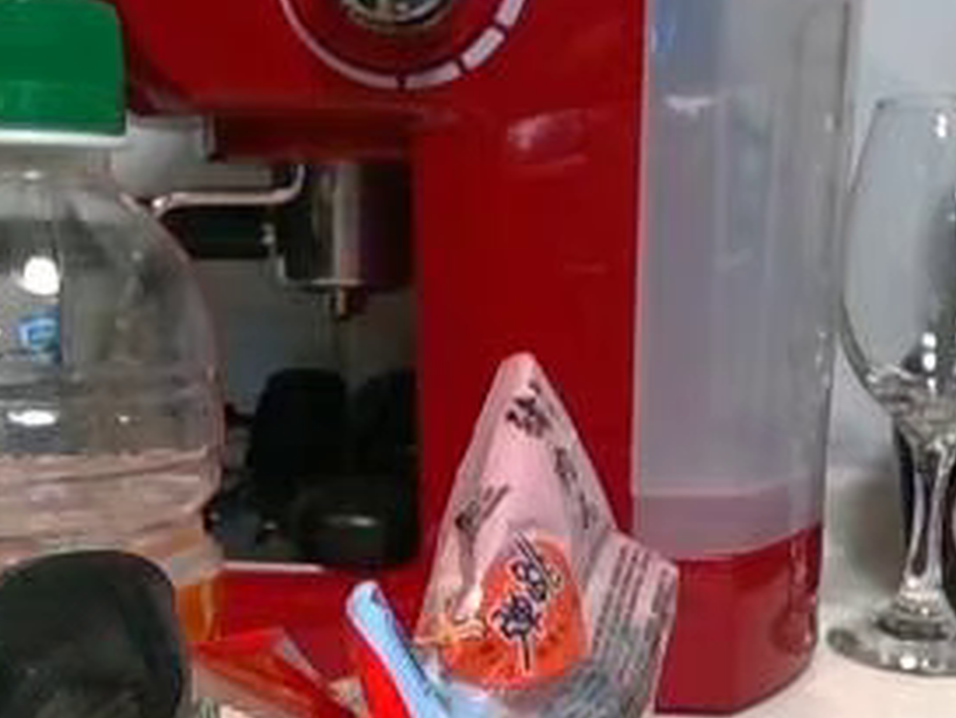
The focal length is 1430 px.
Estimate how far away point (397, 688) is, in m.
0.182
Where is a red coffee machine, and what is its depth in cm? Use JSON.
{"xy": [513, 50], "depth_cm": 42.9}
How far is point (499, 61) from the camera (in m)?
0.430
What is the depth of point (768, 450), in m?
0.475
